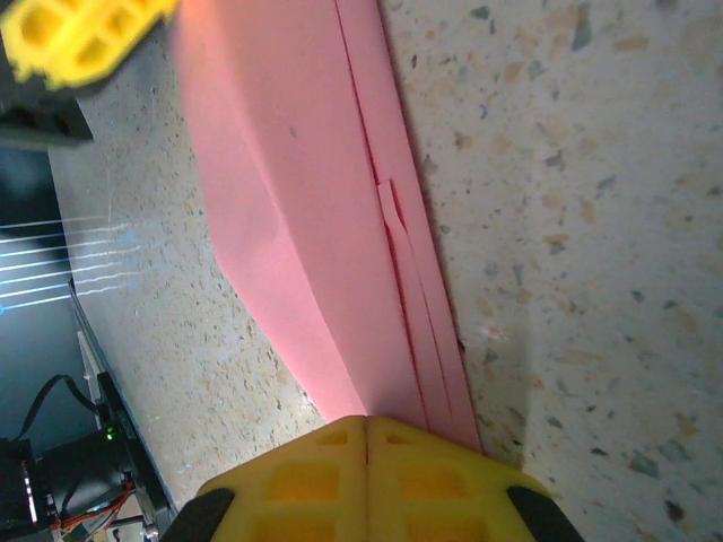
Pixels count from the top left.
| more distant of the spot at (x=277, y=326) / the spot at (x=208, y=274) | the spot at (x=208, y=274) |
| the spot at (x=428, y=494) / the spot at (x=171, y=411) distance | 234 millimeters |
| the spot at (x=513, y=304) vs the spot at (x=341, y=233) nearer camera | the spot at (x=513, y=304) |
| more remote of the spot at (x=171, y=411) and the spot at (x=484, y=363) | the spot at (x=171, y=411) |
| depth at the spot at (x=428, y=494) | 70 millimeters |
| range the spot at (x=277, y=326) to the spot at (x=341, y=233) | 42 millimeters |
